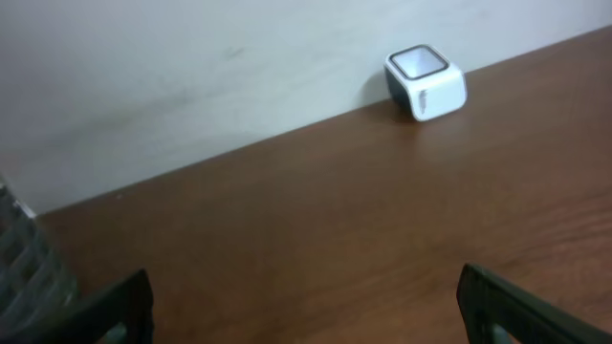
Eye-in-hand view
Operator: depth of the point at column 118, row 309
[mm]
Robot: Around 79 millimeters.
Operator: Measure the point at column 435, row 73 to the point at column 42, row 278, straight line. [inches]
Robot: The distance is about 22.0 inches.
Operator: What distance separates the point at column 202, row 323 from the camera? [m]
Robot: 0.296 meters, roughly.
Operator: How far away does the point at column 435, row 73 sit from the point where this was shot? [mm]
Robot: The point at column 435, row 73 sits about 480 millimeters away.
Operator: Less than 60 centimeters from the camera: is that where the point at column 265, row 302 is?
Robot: yep
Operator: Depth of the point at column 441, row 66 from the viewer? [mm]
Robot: It's roughly 489 millimeters from the lens.
